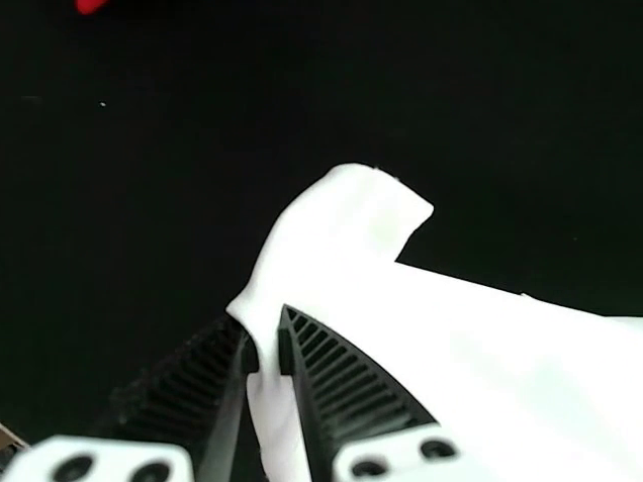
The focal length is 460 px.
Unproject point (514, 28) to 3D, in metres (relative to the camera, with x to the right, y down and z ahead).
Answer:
(0.076, -0.084, 0.185)

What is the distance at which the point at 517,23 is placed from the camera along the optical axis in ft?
0.604

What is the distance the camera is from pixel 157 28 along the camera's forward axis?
0.715 ft

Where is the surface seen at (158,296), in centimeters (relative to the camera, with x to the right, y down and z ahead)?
(-8.3, 2.8, 23.1)

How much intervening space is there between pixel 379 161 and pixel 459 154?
3.3 cm

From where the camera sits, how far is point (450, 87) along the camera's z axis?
19.2 cm

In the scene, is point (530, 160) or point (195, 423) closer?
point (195, 423)

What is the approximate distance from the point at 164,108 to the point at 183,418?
0.572 ft

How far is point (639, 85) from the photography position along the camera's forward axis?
178 mm

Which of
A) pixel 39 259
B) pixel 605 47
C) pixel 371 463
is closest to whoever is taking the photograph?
pixel 371 463

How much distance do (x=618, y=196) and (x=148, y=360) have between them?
22.7cm

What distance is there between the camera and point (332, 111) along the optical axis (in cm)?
20.3

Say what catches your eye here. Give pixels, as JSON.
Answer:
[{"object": "white shirt", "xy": [351, 230]}]

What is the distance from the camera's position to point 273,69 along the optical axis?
0.207m

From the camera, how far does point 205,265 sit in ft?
0.735

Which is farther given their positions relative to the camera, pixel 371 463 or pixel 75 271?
pixel 75 271

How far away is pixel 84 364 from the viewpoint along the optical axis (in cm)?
24.7

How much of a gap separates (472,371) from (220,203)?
0.432ft
